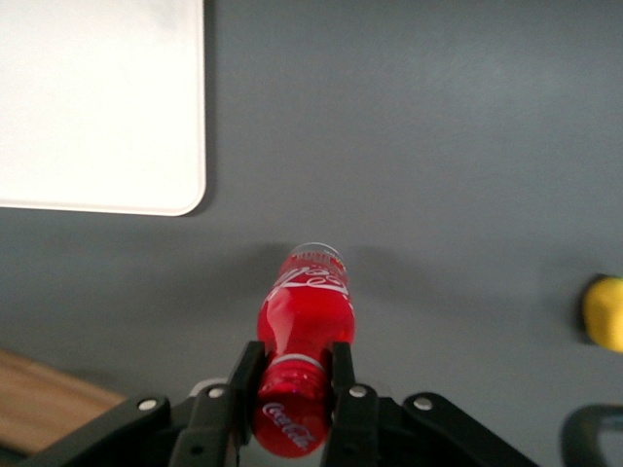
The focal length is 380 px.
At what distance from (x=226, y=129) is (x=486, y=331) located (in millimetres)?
346

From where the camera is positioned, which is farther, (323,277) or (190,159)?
(190,159)

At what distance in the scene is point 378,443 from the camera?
0.079m

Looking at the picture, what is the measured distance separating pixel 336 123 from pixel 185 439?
1.050 feet

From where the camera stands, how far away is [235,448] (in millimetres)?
108

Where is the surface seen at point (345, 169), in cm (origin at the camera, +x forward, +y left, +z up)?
(36.9, -2.8, 6.3)

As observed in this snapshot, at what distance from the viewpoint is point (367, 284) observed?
396 millimetres

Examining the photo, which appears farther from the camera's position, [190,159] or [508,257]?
[508,257]

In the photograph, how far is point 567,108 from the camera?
0.356 meters

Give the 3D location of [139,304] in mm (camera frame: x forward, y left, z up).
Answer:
(402, 190, -76)

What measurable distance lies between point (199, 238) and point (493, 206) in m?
0.301

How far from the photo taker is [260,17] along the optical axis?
1.112ft

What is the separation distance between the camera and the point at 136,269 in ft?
1.289

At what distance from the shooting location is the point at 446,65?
348 millimetres

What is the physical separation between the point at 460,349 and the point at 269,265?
231mm

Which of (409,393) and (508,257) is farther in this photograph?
(409,393)

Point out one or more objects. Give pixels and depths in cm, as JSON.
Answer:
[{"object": "bottle", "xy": [306, 312], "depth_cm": 16.9}]

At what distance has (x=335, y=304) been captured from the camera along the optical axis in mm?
180
